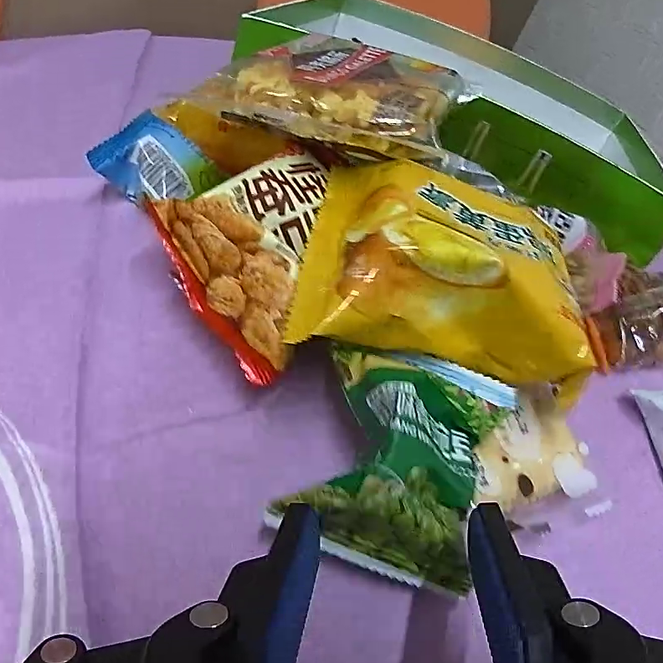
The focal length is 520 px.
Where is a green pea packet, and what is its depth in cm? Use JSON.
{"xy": [393, 516], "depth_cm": 12.2}
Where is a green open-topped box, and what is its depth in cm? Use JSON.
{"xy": [547, 138], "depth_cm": 24.1}
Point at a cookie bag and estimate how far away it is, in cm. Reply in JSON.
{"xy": [352, 96], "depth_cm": 16.1}
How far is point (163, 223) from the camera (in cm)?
15.9
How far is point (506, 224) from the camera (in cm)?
15.8
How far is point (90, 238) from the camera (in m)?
0.176
